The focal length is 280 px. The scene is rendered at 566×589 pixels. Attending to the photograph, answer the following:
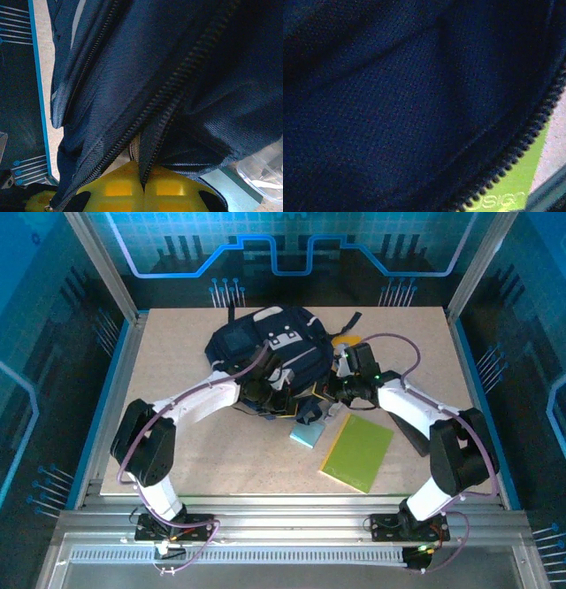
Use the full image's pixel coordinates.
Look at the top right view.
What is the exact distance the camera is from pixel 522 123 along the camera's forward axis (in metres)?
0.091

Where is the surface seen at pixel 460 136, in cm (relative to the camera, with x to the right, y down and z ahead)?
(1.2, 1.0, 9.4)

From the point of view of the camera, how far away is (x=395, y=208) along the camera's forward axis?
0.081 metres

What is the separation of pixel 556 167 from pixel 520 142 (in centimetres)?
34.3

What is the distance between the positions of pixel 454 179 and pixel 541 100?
38mm

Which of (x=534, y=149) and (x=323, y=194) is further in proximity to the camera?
(x=534, y=149)

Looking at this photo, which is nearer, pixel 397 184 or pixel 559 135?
pixel 397 184

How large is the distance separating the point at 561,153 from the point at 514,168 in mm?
113

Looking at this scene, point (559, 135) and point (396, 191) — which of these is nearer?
point (396, 191)

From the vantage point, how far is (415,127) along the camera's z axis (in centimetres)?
9.9

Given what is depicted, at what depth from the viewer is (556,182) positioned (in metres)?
0.398

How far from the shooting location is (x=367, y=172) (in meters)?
0.086

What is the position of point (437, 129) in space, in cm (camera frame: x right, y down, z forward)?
(0.4, 0.8, 9.8)

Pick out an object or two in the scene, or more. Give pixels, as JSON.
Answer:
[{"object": "bag", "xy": [354, 96]}]

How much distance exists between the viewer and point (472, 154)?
0.292ft

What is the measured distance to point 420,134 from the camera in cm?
9.7

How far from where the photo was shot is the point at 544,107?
0.092 meters

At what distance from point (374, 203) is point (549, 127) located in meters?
0.320
